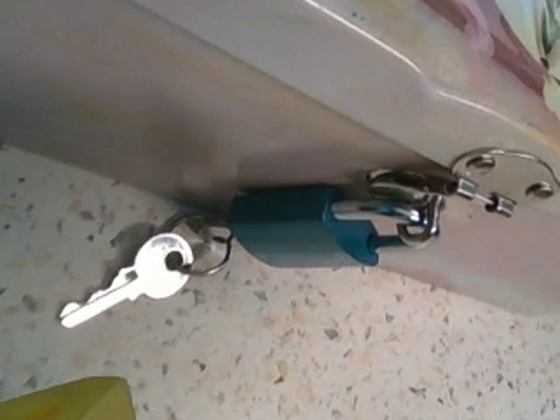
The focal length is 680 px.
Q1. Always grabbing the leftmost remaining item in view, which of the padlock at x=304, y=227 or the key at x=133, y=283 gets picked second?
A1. The padlock

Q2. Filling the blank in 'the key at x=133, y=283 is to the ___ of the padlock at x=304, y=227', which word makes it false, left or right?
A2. Right

